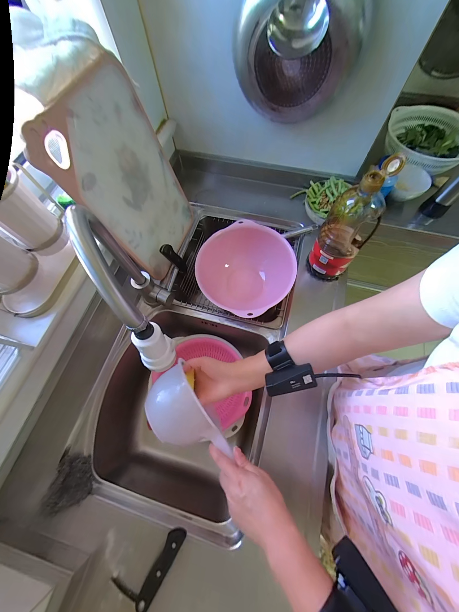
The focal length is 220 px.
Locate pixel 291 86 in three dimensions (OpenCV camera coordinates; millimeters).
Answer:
(126, -446, 454)

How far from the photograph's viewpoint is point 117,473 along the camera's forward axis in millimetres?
542

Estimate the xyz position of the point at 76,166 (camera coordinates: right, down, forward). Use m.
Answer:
(-0.248, -0.226, 0.362)

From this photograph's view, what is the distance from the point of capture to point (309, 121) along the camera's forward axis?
20.51 inches

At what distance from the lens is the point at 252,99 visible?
19.74 inches

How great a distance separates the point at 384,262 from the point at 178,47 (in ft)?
2.960

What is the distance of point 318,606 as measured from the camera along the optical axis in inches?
8.90

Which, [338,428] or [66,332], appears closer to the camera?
[338,428]

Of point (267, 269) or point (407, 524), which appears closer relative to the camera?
point (407, 524)

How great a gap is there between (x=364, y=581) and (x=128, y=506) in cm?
40.0

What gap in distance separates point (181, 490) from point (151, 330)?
49.0 centimetres

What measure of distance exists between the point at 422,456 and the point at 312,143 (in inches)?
27.09

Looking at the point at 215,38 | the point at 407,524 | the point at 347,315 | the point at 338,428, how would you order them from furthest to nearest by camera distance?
1. the point at 215,38
2. the point at 338,428
3. the point at 347,315
4. the point at 407,524

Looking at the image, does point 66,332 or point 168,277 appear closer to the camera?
point 66,332

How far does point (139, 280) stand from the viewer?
19.79 inches

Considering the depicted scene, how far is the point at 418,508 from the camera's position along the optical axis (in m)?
0.195

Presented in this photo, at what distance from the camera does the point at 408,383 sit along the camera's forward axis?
0.763 ft

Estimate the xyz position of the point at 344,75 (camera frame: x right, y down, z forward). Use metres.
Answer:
(0.213, -0.429, 0.416)

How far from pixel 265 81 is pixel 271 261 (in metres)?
0.372

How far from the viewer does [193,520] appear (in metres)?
0.428

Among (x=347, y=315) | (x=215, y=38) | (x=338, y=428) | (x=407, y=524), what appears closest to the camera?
(x=407, y=524)

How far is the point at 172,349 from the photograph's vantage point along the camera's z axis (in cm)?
36.2

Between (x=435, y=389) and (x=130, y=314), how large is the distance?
1.043 ft
